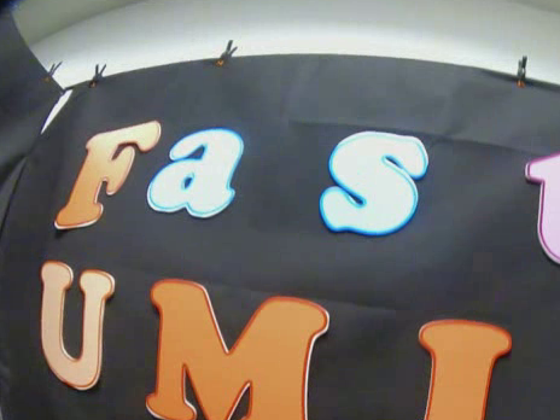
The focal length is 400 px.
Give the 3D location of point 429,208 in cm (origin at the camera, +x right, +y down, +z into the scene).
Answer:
(24.6, -0.6, 61.0)

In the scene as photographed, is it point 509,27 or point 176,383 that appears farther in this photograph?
point 509,27

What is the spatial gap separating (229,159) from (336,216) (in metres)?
0.255

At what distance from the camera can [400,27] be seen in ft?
4.882

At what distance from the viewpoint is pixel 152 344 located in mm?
636

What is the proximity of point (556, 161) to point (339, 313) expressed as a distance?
0.506 metres

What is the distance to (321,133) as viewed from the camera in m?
0.717

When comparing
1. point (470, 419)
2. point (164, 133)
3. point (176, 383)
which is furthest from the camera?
point (164, 133)

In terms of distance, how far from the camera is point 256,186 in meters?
0.702

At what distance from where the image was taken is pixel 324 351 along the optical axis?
0.544 meters

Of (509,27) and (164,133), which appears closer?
(164,133)

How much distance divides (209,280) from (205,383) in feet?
0.614

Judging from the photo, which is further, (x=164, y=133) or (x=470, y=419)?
(x=164, y=133)

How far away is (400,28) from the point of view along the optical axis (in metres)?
1.484

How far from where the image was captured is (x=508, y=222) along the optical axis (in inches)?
21.83

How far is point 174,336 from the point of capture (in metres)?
0.617

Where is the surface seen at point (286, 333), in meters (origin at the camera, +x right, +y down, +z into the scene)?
(0.003, 0.209, 0.566)

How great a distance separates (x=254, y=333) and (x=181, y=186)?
348mm

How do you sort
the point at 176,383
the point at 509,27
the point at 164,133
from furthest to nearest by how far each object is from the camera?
the point at 509,27, the point at 164,133, the point at 176,383

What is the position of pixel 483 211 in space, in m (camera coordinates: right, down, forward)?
(0.329, -0.004, 0.570)

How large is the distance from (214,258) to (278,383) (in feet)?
0.827

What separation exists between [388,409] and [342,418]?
73 mm

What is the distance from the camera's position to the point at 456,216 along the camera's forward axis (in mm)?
581
